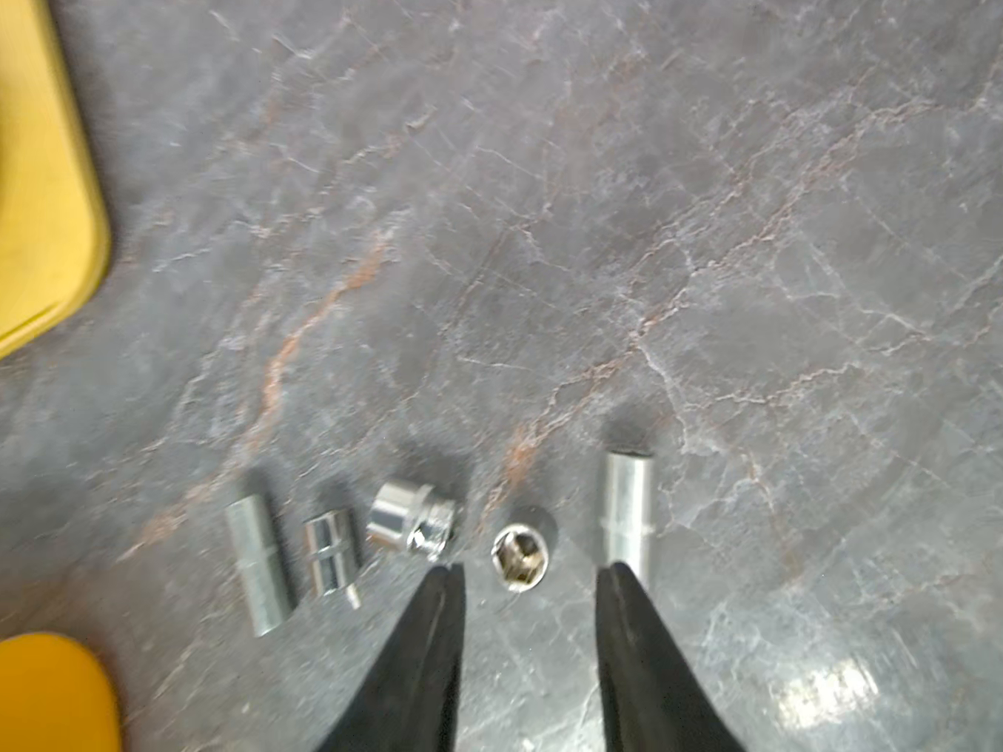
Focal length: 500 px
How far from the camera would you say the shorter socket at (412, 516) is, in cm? 17.6 cm
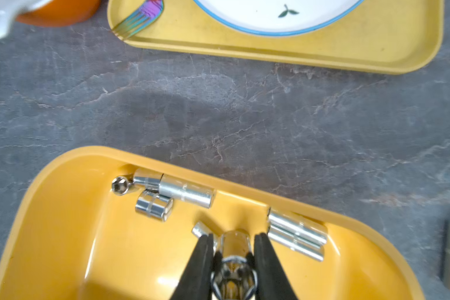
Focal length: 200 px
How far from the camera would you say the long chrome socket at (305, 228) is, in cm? 15.5 cm
